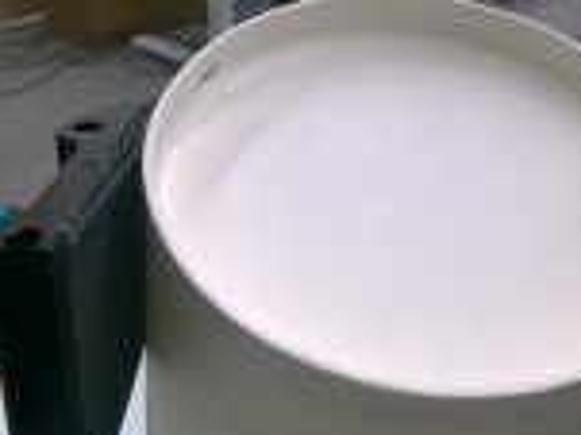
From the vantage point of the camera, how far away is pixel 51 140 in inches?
82.44

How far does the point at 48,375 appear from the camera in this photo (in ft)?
0.259

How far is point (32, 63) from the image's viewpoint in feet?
8.225

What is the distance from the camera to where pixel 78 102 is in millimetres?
2285

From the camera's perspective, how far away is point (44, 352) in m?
0.078

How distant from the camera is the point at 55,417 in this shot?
0.266 feet

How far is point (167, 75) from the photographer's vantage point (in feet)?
8.039

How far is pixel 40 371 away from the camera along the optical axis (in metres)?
0.079
